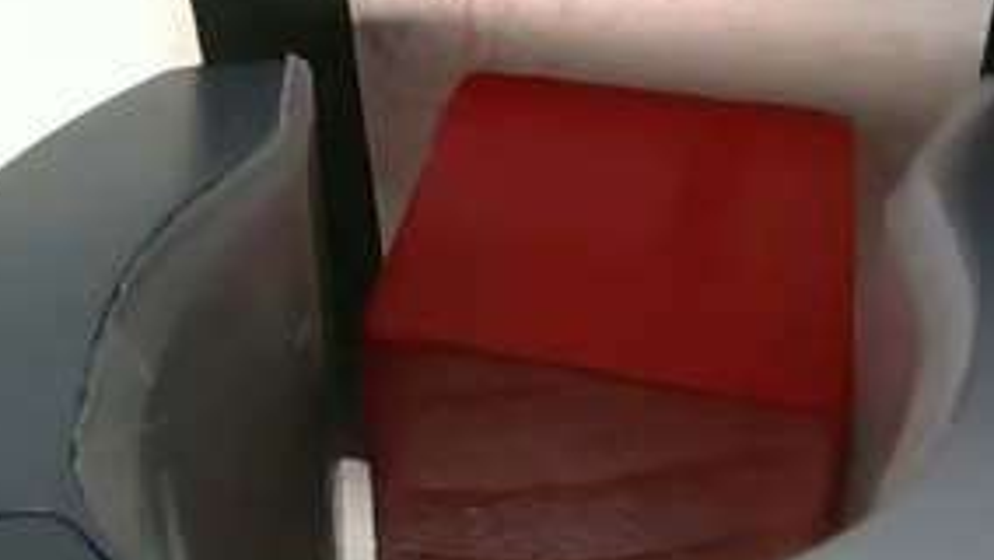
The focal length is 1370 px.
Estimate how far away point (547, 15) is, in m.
0.138
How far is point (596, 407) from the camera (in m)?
0.112
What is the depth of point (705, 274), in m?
0.119
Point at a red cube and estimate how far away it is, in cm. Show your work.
Pixel: (607, 337)
Endpoints: (366, 336), (849, 352)
Size in the image = sqrt((849 - 366)^2 + (352 - 336)^2) = 483 px
Actual size ≈ 3.9 cm
Distance from the camera = focal length * actual size / size in the image = 1370 * 3.9 / 483 = 11.1 cm
